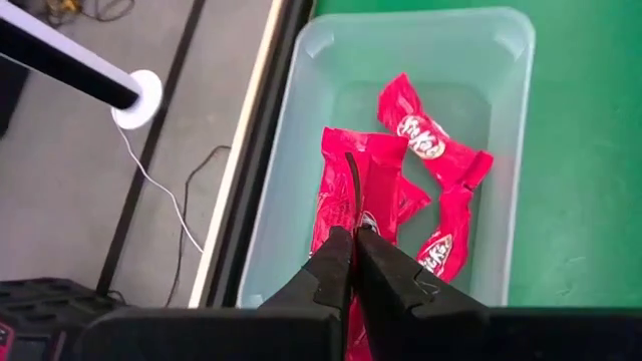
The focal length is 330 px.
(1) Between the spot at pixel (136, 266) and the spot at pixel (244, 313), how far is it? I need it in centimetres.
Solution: 152
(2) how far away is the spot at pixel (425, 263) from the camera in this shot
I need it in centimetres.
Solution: 18
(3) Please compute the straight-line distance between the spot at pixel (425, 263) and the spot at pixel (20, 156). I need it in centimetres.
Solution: 230
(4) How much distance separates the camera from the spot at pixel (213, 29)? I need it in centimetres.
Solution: 149
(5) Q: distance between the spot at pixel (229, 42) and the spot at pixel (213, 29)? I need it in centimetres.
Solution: 13
